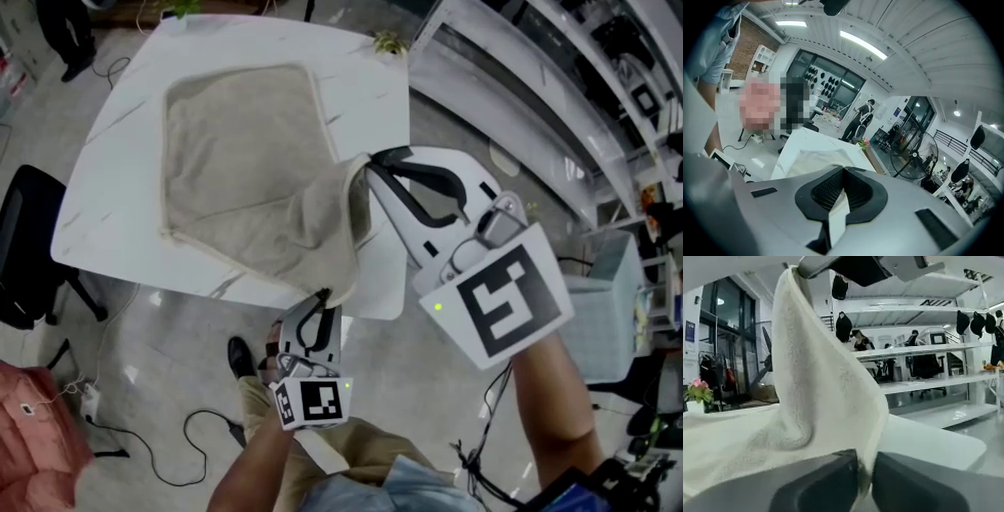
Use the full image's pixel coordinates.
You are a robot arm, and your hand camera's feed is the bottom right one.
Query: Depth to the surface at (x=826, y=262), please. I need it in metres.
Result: Approximately 0.161 m.
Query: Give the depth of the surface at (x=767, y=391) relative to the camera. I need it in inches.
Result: Approximately 224.9 in.
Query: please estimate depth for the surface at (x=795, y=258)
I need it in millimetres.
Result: Approximately 1811 mm.
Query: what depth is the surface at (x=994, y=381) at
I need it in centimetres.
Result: Approximately 156.1 cm.
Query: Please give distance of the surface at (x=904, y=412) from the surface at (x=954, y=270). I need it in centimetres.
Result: Approximately 259.0 cm.
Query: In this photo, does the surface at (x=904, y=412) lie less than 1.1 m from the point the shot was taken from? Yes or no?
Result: No.
